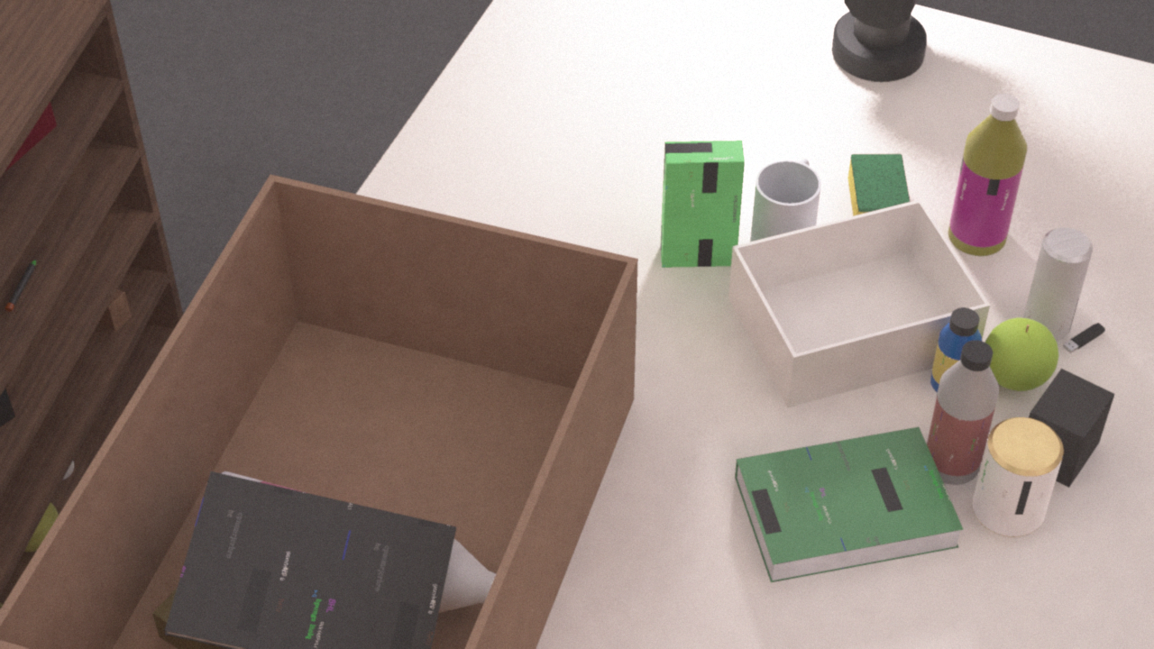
sensor-to-mug @ (x=784, y=198) distance (m): 2.2
the mug @ (x=784, y=198) / the book @ (x=847, y=504) distance (m): 0.4
depth to the bin @ (x=850, y=300) (m): 2.2
camera proximity pixel (x=155, y=341) vs the book @ (x=847, y=504): book @ (x=847, y=504)
depth of pixel (x=611, y=474) (m): 2.0
pixel (x=40, y=150) distance to camera (m): 2.6
